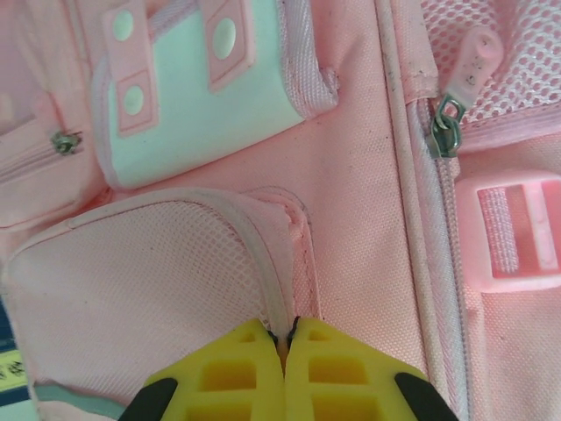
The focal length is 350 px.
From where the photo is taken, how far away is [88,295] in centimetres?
12.5

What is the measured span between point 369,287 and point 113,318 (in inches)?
3.55

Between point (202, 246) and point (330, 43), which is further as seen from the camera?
point (330, 43)

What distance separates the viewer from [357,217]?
121 millimetres

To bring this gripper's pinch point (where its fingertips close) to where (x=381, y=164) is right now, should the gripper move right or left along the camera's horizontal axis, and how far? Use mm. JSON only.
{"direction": "right", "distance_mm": 33}

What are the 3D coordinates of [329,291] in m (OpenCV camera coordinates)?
(0.017, 0.029, 0.121)

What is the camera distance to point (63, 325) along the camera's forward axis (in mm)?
139

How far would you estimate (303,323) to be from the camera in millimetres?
86

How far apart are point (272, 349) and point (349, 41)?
0.353 ft

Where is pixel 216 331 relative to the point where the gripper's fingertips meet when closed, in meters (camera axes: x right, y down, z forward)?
(-0.020, 0.000, 0.006)

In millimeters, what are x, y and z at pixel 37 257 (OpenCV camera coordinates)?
(-96, 19, 134)

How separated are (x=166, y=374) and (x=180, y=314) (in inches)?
1.65

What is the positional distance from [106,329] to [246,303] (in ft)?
0.217

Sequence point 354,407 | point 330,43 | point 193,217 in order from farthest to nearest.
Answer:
1. point 330,43
2. point 193,217
3. point 354,407

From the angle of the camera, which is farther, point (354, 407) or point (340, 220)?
point (340, 220)

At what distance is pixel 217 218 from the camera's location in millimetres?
93

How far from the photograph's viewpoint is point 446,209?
11.6cm

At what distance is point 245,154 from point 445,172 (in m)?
0.078

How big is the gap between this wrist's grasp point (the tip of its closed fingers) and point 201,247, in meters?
0.034

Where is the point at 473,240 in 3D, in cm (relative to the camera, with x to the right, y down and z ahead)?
(6.9, 1.1, 12.2)

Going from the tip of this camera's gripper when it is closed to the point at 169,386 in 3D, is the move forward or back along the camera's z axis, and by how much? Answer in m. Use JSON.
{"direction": "back", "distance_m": 0.033}

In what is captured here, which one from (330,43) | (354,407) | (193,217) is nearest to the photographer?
(354,407)

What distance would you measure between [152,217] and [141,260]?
0.015 meters

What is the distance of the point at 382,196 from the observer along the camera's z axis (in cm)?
11.8

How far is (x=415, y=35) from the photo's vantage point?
0.120 m

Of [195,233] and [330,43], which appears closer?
[195,233]

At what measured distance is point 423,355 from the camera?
11.1cm
